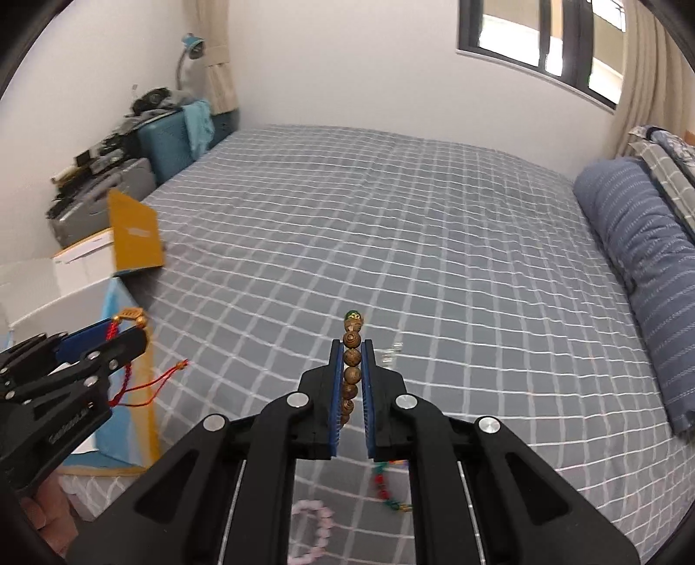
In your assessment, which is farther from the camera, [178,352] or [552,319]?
[552,319]

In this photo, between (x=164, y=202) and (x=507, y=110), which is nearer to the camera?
(x=164, y=202)

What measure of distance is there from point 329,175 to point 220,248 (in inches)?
16.12

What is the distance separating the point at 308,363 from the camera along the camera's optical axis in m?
0.319

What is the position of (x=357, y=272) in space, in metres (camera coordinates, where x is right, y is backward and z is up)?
(0.003, -0.451, 0.018)

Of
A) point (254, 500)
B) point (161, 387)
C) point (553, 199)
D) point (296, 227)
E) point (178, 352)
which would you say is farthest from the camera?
point (553, 199)

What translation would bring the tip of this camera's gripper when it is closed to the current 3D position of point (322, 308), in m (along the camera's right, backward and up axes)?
(-0.050, -0.259, -0.001)

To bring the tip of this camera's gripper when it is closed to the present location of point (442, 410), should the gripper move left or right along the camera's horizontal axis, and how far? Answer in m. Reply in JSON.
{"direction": "right", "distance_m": 0.100}

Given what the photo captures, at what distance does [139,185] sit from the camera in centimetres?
69.5

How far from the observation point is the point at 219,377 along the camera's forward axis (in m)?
0.291

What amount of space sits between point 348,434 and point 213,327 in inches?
9.45

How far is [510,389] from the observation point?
0.287m

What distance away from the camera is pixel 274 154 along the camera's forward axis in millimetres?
854

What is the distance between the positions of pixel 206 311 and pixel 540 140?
118.4cm

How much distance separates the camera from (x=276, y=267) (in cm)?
45.3

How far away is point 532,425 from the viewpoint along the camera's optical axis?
245 millimetres

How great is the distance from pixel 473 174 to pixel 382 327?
0.642 meters

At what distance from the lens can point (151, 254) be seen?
389 millimetres

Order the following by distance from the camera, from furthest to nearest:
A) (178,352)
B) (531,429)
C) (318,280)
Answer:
(318,280), (178,352), (531,429)

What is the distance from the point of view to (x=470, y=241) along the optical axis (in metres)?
0.535

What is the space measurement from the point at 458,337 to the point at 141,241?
0.532 metres

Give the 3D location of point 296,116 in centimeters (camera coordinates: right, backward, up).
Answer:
(-25.9, -98.9, 72.9)

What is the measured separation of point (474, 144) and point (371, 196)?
57.1cm

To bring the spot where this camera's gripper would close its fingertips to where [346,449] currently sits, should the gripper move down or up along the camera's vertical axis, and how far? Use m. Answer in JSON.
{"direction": "down", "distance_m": 0.136}

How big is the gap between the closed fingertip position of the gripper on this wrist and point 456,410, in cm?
21.6

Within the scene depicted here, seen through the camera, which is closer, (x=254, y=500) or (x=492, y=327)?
(x=254, y=500)

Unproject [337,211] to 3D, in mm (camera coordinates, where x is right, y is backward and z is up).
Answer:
(-42, -602, 164)
